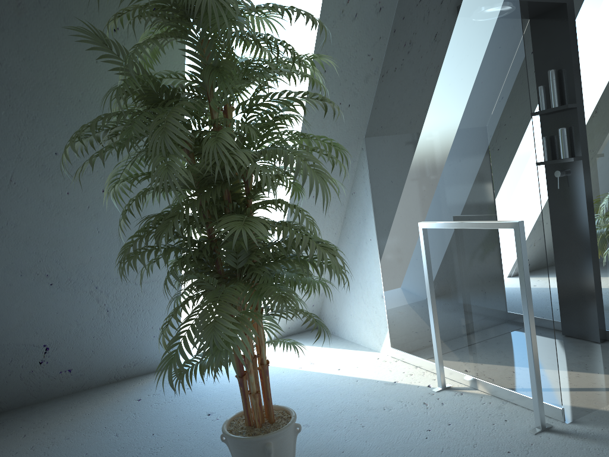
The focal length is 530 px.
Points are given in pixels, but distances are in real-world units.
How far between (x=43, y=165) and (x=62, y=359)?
4.49 feet

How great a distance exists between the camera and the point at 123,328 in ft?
10.7

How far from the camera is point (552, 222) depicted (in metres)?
3.20

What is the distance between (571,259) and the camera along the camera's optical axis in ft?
10.2

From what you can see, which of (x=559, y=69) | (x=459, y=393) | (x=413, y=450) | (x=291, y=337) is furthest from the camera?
(x=291, y=337)

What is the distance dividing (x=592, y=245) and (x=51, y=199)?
2904 millimetres

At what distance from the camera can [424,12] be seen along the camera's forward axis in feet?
8.39

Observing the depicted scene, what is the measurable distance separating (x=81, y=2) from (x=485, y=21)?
65.3 inches

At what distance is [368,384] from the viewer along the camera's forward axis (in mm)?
2887

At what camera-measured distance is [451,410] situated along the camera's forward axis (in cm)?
244

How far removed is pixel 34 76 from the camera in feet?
7.17

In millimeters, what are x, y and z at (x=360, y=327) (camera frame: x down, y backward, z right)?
(672, -3580, 381)

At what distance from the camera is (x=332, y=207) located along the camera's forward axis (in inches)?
135

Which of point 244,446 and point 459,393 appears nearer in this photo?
point 244,446

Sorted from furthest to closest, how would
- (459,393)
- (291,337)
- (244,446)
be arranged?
(291,337), (459,393), (244,446)

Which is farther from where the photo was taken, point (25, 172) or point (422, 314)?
point (422, 314)

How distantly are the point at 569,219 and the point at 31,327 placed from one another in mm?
3149

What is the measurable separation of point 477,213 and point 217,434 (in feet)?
5.30

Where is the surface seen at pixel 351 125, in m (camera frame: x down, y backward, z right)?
(-0.60, -3.10, 0.28)

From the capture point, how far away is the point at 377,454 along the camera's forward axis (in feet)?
7.02

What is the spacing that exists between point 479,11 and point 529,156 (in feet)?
2.19

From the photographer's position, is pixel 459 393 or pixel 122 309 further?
pixel 122 309

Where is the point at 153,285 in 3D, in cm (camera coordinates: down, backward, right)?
(34, -317, -91)
